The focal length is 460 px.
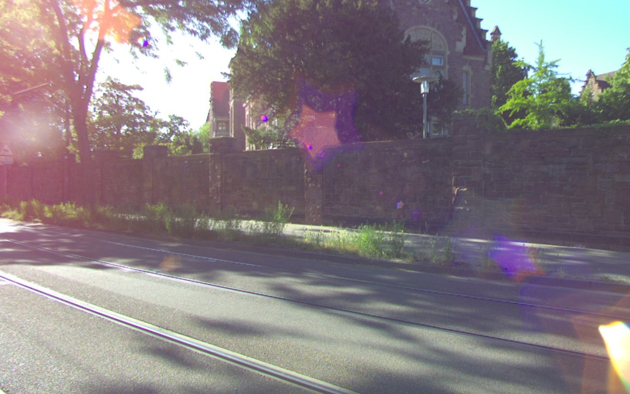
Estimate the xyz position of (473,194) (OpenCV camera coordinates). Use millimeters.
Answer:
(3537, -41, 10064)

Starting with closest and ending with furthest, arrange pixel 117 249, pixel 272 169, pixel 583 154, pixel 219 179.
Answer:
pixel 583 154 → pixel 117 249 → pixel 272 169 → pixel 219 179

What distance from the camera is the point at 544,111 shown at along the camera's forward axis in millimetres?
41366

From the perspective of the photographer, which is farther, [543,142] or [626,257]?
[543,142]

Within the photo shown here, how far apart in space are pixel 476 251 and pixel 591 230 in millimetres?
2341

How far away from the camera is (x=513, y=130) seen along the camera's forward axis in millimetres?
9915

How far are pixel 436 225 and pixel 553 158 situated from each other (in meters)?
3.05

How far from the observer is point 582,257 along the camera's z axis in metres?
7.59

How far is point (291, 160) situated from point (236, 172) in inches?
106

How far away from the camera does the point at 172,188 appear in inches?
742

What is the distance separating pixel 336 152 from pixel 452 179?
11.9 ft

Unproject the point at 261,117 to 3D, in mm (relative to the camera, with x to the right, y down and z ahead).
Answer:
(-2551, -3752, 22593)

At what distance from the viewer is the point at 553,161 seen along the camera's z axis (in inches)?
352

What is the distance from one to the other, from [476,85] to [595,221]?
3013 cm

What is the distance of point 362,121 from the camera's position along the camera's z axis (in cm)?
1873

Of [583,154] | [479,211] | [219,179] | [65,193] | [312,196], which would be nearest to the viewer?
[583,154]

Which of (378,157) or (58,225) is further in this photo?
(58,225)

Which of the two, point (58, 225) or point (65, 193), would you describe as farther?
point (65, 193)

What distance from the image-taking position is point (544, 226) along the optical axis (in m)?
9.17

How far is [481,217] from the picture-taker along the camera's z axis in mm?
9976

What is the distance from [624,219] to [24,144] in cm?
4220

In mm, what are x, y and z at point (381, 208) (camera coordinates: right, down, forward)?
(1740, 281, 11894)

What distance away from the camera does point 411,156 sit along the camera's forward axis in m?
11.3
